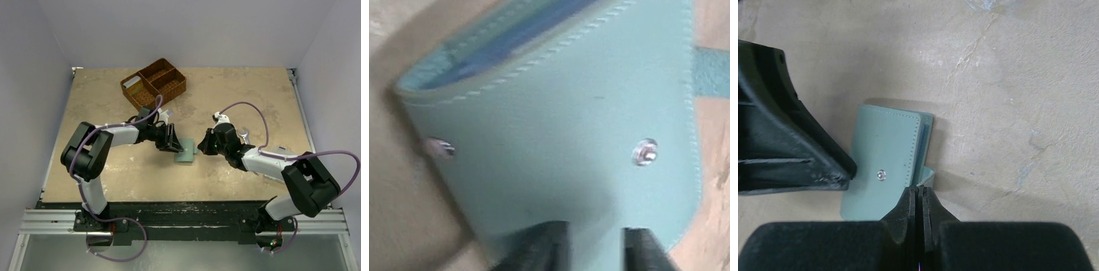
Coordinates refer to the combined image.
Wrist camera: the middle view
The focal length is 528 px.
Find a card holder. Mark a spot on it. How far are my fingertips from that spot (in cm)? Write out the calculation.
Where the fingertips would meet: at (592, 234), depth ≈ 14.8 cm
Card holder: at (570, 133), depth ≈ 13.2 cm
Forward = object depth − fingertip depth = 13.2 − 14.8 = -1.6 cm
Right of the fingertips ≈ -0.5 cm
Down from the fingertips ≈ -2.8 cm
Distance = √(forward² + right² + down²) = √((-1.6)² + (-0.5)² + (-2.8)²) = 3.3 cm
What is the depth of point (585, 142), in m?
0.137
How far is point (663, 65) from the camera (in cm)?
14.7
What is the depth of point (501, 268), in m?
0.106
